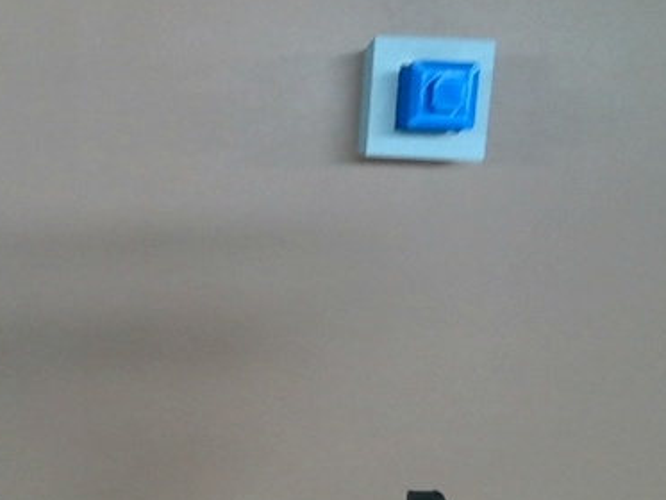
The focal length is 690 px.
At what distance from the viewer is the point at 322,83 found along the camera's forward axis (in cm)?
61.0

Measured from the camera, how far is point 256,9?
0.596 m

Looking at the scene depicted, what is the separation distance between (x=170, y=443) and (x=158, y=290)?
0.501 ft

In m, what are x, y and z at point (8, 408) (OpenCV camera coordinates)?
(-0.316, 0.154, 0.637)

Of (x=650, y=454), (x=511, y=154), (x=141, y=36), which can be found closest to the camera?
(x=141, y=36)

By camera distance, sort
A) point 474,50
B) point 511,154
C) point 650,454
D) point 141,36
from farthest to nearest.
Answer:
point 650,454
point 511,154
point 141,36
point 474,50

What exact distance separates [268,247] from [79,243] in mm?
176

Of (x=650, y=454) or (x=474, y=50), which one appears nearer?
(x=474, y=50)

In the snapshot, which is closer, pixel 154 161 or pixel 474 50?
pixel 474 50

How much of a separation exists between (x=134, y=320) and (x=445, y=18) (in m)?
0.389

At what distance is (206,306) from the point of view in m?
0.634

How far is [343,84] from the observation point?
0.611 meters

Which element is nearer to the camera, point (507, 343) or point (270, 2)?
point (270, 2)

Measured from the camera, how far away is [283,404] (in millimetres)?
654

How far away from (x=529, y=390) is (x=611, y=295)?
0.374 ft

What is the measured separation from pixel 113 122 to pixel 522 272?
39.5cm

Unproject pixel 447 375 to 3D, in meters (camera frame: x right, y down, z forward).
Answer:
(0.105, 0.118, 0.659)

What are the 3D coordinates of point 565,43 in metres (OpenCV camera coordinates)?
(0.198, -0.178, 0.619)

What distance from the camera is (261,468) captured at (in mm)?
662

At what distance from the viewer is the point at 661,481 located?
689 mm

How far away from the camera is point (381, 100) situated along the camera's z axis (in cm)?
53.8

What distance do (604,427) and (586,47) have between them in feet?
1.144

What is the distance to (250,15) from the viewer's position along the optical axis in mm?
596
